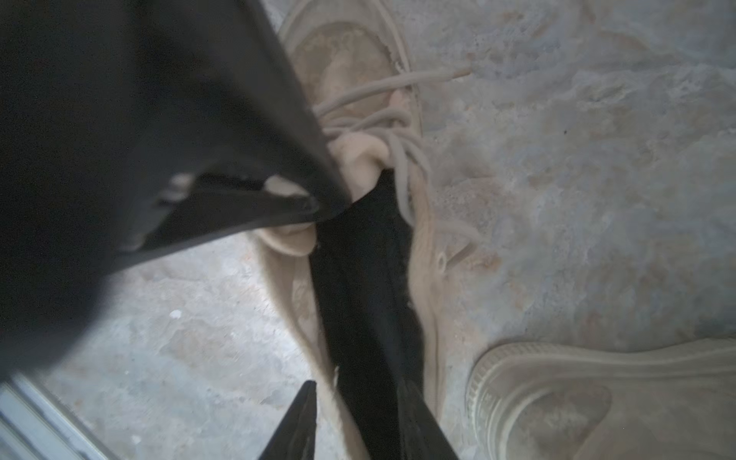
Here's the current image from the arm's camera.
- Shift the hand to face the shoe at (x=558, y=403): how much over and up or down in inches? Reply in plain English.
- 4 inches right and 2 inches down to line up with the shoe at (x=558, y=403).
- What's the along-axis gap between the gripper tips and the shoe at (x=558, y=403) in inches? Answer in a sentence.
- The shoe at (x=558, y=403) is 1 inch ahead.
